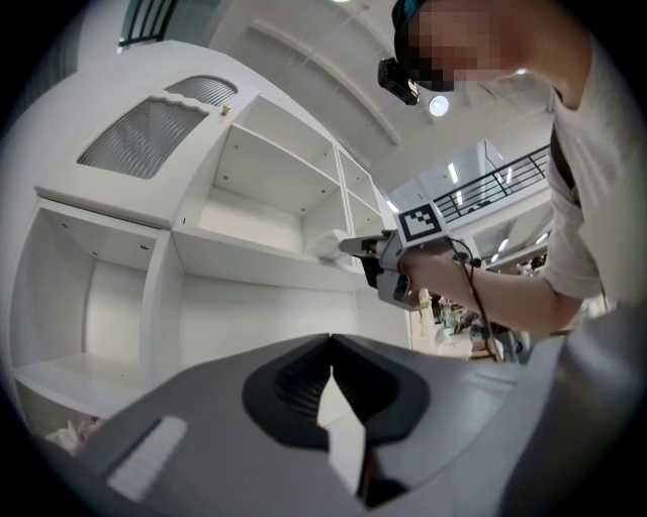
How far from the camera would you say the pack at x=327, y=241 is? Tell me briefly.
=> Roughly 32 cm.
How far from the camera would you say the surface at x=393, y=152 is? Tell me briefly.
=> Roughly 422 cm.
How far from the camera would you say the surface at x=226, y=265 is? Tell me briefly.
=> Roughly 28 cm.
How far from the camera would you say the surface at x=210, y=209 is? Tell me briefly.
=> Roughly 41 cm.
How far from the camera would you say the surface at x=391, y=172 is? Tell me briefly.
=> Roughly 457 cm.
How far from the camera would you say the surface at x=365, y=214 is? Tell me briefly.
=> Roughly 68 cm.
Tell me how far it is between the pack at x=327, y=241 and the surface at x=434, y=151. Tell me briefly.
=> Roughly 592 cm in a straight line.
